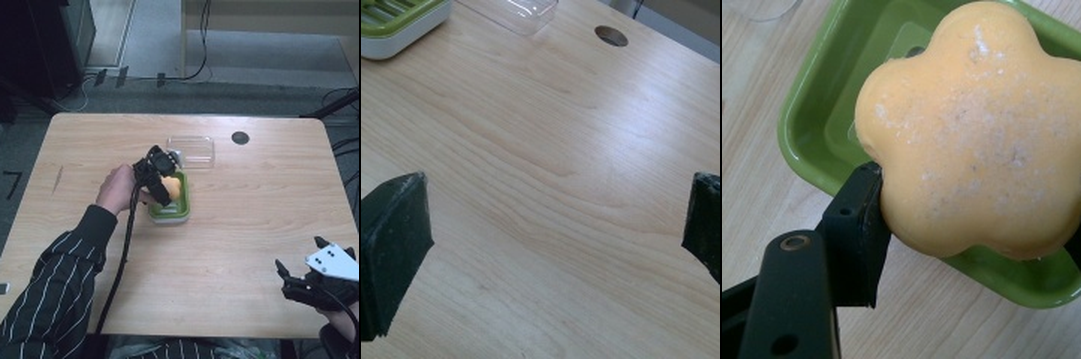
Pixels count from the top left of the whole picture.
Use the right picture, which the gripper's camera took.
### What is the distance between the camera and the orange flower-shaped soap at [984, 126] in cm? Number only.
7.0

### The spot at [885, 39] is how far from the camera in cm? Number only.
14.5

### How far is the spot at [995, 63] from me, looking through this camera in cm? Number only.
7.1

